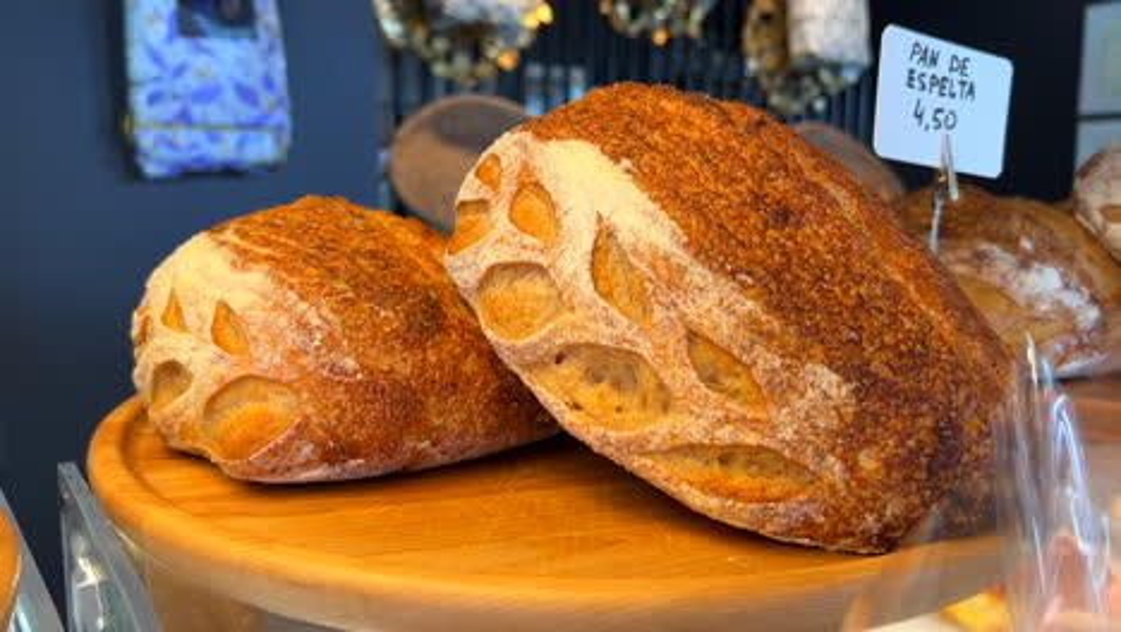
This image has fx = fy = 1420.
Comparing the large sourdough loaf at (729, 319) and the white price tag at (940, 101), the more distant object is the white price tag.
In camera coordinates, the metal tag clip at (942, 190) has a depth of 81.8 centimeters.
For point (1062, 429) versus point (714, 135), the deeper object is point (714, 135).
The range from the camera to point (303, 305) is 69.0 centimeters.
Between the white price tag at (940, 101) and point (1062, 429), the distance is 34.4 centimeters.
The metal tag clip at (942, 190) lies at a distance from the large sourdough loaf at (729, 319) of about 26.4 centimeters.
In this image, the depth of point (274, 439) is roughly 67.9 centimeters.
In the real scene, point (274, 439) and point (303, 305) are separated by 6.6 centimeters, point to point.
